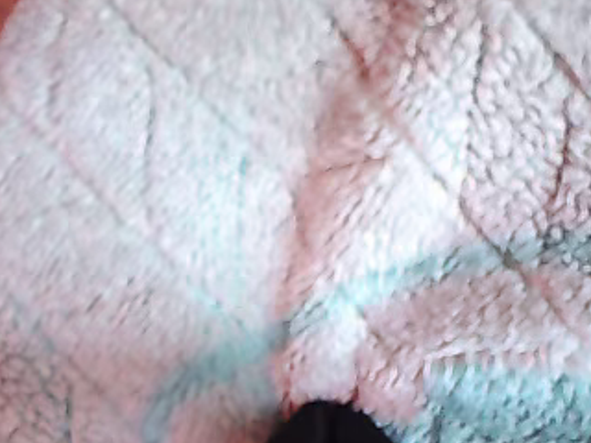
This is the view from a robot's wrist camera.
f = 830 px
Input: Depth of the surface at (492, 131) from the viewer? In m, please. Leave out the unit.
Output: 0.114
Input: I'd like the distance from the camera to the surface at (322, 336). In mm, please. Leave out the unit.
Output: 121
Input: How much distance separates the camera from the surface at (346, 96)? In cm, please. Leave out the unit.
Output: 12.2
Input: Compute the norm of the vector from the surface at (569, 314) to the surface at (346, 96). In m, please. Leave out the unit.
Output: 0.044
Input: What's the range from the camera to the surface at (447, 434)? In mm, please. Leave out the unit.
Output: 115
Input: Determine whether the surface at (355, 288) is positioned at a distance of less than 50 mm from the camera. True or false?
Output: false
